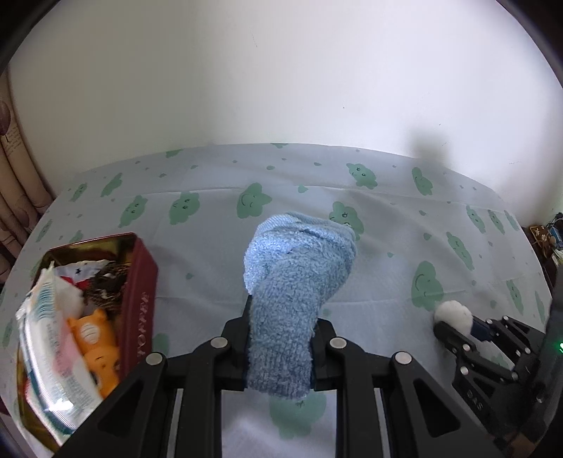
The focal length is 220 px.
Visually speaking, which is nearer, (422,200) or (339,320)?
(339,320)

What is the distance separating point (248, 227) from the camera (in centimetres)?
25.2

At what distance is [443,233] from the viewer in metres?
0.248

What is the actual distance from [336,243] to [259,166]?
0.245m

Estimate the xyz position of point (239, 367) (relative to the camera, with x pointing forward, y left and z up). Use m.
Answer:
(0.068, 0.014, -0.044)

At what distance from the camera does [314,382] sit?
0.064 m

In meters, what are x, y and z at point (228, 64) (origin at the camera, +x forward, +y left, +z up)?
(0.253, 0.078, 0.286)

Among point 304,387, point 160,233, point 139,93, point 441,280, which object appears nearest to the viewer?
point 304,387

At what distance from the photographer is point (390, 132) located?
1.066 ft

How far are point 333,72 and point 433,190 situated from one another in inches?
10.50

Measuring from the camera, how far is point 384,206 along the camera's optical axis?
0.277 m

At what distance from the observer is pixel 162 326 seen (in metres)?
0.174

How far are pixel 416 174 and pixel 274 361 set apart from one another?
407 mm

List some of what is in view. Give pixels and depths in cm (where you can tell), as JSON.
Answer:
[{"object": "cotton ball", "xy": [454, 314], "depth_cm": 14.7}, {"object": "fluffy blue sock", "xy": [296, 282], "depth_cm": 10.5}, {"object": "white wall", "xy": [282, 70], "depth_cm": 26.2}, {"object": "orange plush toy", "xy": [95, 342]}, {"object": "tissue pack", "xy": [46, 338]}, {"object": "dark red tin", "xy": [139, 299], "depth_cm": 15.8}]

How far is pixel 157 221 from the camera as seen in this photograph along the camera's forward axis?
261 millimetres

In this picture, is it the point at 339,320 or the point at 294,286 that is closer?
the point at 294,286

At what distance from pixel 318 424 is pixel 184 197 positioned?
1.031 ft

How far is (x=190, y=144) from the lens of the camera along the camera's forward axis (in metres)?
0.371
